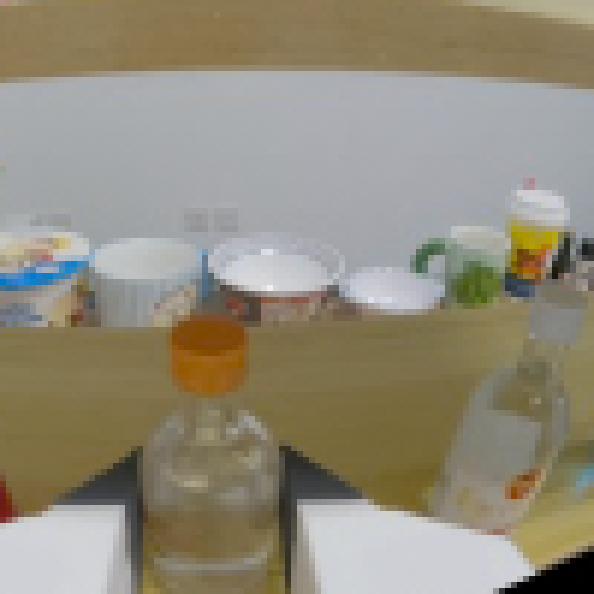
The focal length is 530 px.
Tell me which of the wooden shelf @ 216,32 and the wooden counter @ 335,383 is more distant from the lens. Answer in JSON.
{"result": "wooden counter"}
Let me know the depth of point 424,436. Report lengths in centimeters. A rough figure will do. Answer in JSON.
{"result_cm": 23}
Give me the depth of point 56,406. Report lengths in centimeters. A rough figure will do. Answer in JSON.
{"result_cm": 23}
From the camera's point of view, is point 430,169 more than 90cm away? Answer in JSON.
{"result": true}
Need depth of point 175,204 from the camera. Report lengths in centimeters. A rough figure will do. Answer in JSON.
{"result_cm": 196}
